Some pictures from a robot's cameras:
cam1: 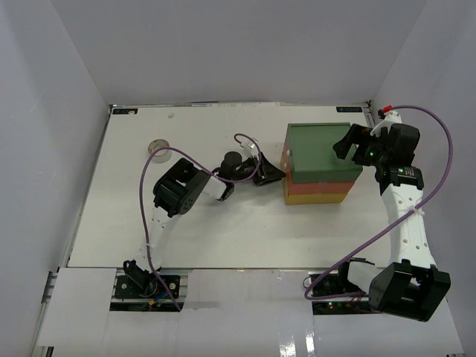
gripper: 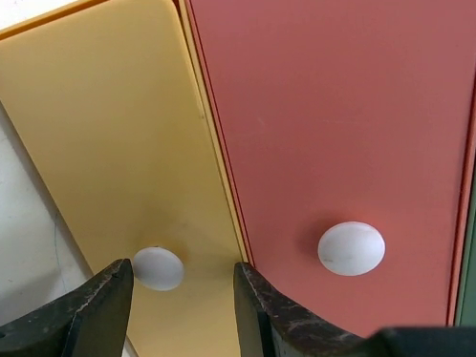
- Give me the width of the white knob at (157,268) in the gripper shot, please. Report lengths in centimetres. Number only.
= 2.0
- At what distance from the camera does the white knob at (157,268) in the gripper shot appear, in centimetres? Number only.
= 14.2
